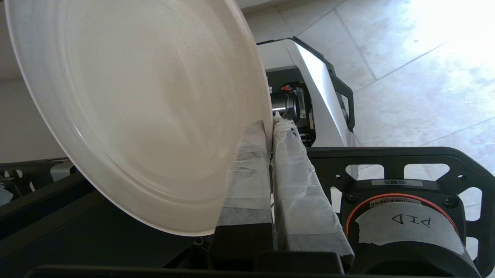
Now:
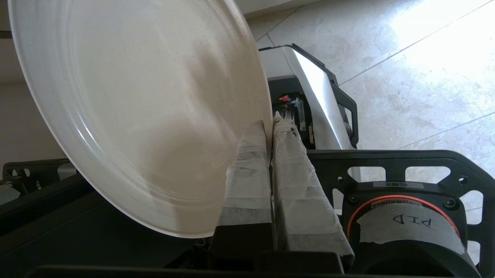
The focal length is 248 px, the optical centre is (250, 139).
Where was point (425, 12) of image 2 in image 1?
out of view
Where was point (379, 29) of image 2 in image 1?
out of view
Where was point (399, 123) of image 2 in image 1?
[480, 99]
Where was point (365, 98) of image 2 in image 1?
[440, 74]
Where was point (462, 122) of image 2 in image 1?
out of view
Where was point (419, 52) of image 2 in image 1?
out of view
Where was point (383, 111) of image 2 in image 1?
[461, 87]
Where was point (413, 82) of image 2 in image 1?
out of view
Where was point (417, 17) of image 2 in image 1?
out of view
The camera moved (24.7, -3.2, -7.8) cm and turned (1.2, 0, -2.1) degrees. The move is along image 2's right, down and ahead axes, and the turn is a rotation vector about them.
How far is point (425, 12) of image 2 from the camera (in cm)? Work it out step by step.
Match in image 1: out of view, so can't triangulate
Depth: about 82.6 cm
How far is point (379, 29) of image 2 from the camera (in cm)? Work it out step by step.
Match in image 1: out of view, so can't triangulate
Depth: about 88.6 cm
